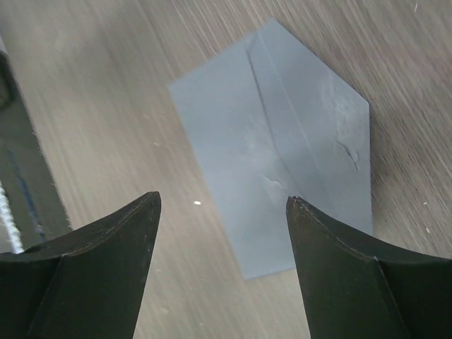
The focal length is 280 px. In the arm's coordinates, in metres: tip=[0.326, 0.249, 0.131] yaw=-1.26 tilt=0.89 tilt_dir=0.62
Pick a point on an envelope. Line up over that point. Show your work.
Envelope: pixel (277, 127)
Where the gripper would land: (268, 183)
Error right in the picture ≈ 0.008 m
Error up in the picture ≈ 0.053 m
Picture right, in the arm's axes = (cos(yaw), sin(yaw)) = (cos(-1.26), sin(-1.26)) = (0.306, -0.952)
Picture up, in the arm's axes = (-sin(yaw), cos(yaw)) = (0.952, 0.306)
Move = error right × picture right + error up × picture up = 0.008 × (0.306, -0.952) + 0.053 × (0.952, 0.306) = (0.053, 0.009) m
Goal = tip + move = (0.326, 0.249) + (0.053, 0.009) = (0.379, 0.258) m
Distance to move = √(0.053² + 0.009²) = 0.054 m
Lined up already (within 0.02 m)? 0.054 ≥ 0.02, so no
